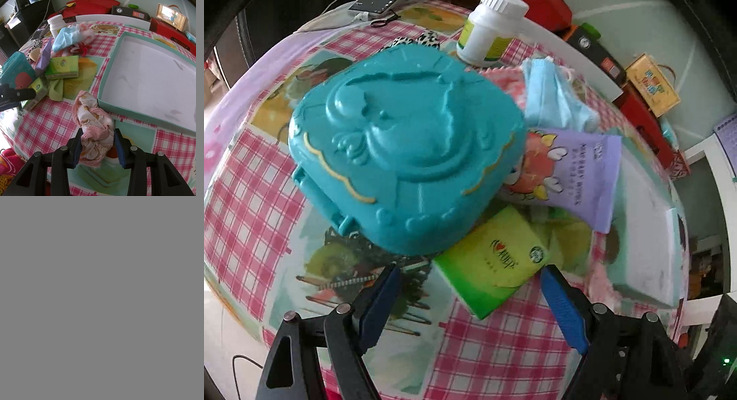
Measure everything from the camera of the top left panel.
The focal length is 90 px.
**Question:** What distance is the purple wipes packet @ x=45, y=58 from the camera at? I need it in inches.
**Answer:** 5.1 inches

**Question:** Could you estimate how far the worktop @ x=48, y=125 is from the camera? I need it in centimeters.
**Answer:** 13.7 centimeters

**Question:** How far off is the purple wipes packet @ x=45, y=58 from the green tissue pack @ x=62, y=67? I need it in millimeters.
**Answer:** 39 millimeters

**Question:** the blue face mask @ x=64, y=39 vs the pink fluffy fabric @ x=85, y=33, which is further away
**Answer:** The pink fluffy fabric

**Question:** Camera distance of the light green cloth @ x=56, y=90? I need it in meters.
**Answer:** 0.156 meters

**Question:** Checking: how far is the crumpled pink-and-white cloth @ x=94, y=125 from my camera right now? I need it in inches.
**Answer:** 4.0 inches

